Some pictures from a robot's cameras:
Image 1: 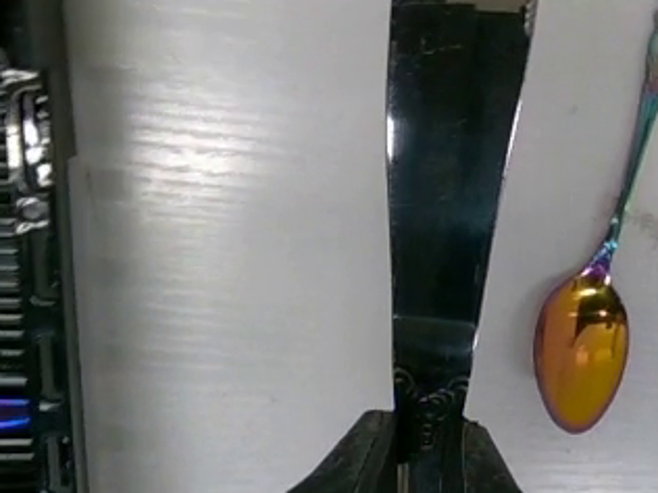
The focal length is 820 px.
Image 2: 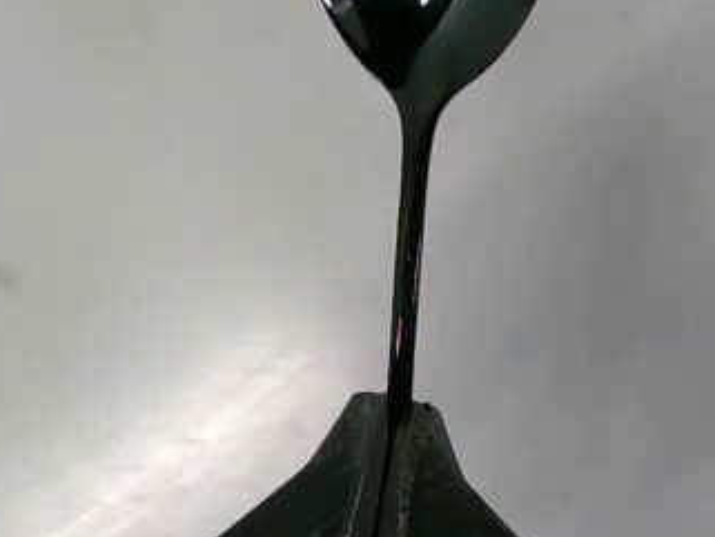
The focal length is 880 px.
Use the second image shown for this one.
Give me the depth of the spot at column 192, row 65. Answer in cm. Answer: Somewhere near 29.9 centimetres.
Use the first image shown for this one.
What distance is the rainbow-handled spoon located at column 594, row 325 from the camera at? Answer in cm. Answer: Depth: 25.6 centimetres.
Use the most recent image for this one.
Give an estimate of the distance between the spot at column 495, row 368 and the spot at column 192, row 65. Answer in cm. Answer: 14.2 centimetres or so.
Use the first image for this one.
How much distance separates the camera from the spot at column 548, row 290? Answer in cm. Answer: Looks like 27.1 centimetres.
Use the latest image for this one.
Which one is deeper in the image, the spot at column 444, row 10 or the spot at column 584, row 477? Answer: Looks like the spot at column 584, row 477.
